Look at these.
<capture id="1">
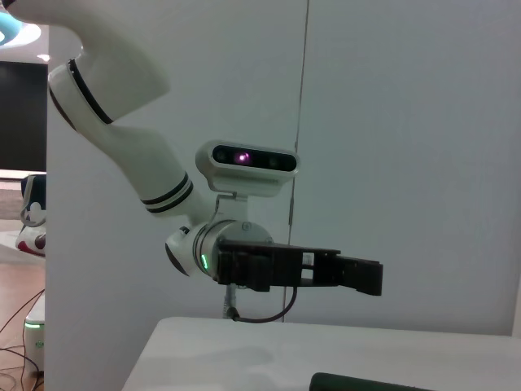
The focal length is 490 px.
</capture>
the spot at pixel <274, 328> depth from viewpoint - 77 centimetres
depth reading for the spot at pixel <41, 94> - 494 centimetres
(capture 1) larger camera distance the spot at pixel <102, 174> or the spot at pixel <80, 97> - the spot at pixel <102, 174>
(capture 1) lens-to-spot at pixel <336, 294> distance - 81 centimetres
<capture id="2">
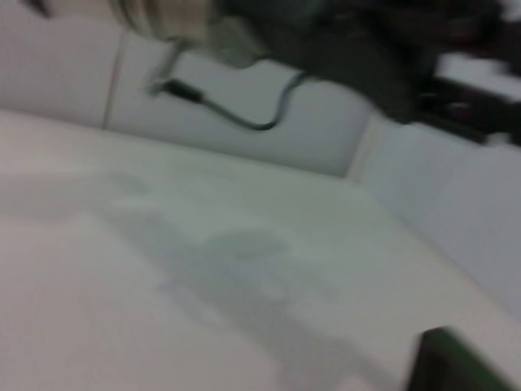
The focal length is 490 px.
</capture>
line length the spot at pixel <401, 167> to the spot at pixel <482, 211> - 15 centimetres
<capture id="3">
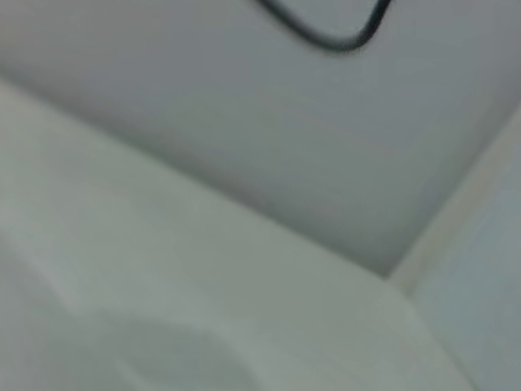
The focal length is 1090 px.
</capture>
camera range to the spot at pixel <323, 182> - 71 centimetres
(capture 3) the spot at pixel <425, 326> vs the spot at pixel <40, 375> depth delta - 33 centimetres
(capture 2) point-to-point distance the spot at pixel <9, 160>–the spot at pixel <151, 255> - 20 centimetres
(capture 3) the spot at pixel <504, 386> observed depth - 64 centimetres
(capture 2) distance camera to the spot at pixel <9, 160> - 49 centimetres
